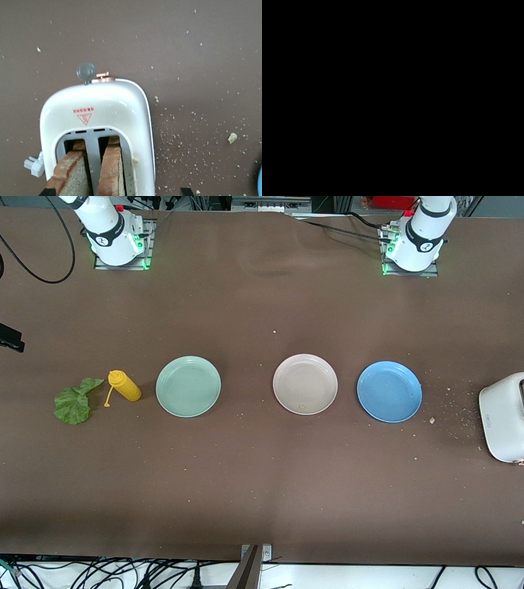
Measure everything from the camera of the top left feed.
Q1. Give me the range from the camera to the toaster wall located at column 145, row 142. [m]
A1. 0.259 metres

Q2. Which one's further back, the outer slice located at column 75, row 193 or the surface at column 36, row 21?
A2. the surface at column 36, row 21

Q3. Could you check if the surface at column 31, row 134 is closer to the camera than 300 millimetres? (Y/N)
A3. N

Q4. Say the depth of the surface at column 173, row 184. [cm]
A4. 42.0 centimetres

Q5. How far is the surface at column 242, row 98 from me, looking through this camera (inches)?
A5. 15.6 inches

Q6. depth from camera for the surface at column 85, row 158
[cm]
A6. 27.2 centimetres

